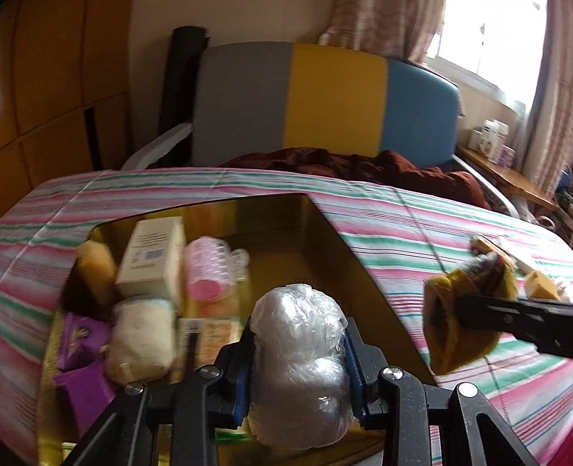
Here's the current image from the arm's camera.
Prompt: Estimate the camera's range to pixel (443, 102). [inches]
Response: Around 33.9 in.

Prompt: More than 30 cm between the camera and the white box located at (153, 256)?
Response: Nope.

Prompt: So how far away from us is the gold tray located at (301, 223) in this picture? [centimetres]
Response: Around 33.1 cm.

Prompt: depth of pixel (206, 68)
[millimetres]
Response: Around 856 mm.

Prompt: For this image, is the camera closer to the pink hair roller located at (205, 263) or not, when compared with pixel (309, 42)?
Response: Yep.

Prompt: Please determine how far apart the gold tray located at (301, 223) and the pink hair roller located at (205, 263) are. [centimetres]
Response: Around 14.2 cm.

